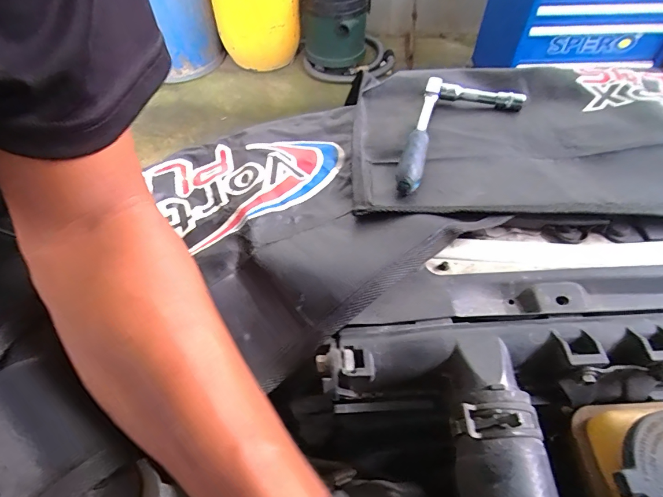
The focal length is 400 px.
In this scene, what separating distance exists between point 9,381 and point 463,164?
396mm

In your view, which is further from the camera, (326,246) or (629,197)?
(629,197)

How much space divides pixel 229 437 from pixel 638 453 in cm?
21.3

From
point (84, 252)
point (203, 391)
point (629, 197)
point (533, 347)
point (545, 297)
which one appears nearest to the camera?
point (203, 391)

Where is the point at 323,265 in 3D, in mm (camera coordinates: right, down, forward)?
(-6, 13, 303)

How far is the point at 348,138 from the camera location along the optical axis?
0.42m

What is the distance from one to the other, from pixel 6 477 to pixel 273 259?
0.20 m

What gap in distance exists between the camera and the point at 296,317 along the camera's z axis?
291 millimetres

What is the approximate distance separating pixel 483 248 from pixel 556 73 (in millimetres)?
289

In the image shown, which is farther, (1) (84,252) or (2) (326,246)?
(2) (326,246)

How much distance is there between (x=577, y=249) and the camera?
340 millimetres

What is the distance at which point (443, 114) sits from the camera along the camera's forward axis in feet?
1.47

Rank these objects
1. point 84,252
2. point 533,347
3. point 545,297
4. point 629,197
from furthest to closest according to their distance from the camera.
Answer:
1. point 629,197
2. point 545,297
3. point 533,347
4. point 84,252

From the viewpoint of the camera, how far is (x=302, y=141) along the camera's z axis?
1.391ft

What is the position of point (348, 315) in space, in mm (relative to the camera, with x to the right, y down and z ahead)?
(12, 47, 281)

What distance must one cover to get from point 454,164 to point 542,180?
81 mm

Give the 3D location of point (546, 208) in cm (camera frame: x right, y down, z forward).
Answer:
(18.0, -3.3, 33.5)

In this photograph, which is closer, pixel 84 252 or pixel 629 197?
pixel 84 252

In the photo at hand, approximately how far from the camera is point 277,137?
1.396 feet

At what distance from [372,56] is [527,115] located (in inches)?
83.46

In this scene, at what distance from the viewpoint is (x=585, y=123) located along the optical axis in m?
0.43

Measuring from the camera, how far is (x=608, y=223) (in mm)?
344

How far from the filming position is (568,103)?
0.45m
